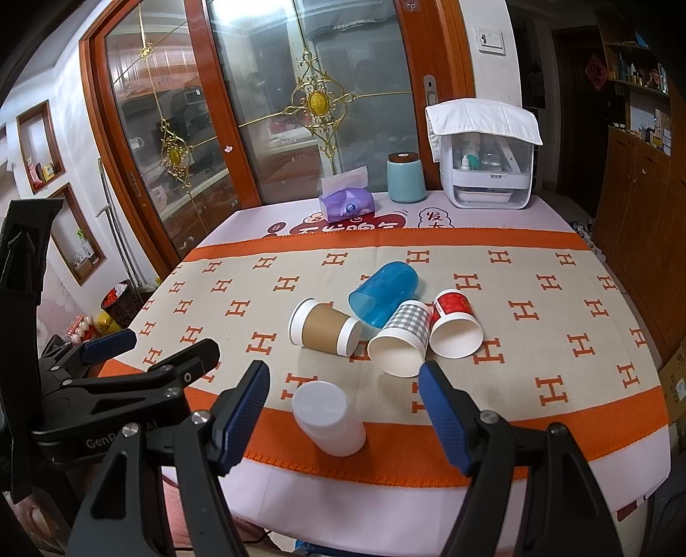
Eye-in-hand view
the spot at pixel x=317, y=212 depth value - 75.2 cm
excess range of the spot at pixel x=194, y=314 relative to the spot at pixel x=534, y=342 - 19.1 cm
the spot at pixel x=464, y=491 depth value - 19.5 cm
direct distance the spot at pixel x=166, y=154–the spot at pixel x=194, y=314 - 87.0 cm
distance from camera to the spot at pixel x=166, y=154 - 83.3 cm
